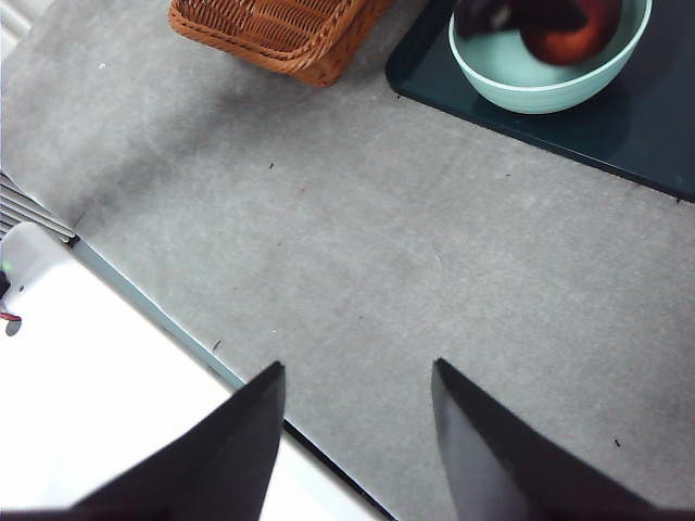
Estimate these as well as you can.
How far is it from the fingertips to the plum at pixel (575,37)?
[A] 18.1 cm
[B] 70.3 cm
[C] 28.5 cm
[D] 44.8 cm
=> C
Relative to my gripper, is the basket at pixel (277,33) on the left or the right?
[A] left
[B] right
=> A
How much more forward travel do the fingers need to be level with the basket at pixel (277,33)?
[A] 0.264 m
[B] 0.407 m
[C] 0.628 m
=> B
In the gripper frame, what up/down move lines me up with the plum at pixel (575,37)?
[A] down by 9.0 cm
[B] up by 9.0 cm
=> B
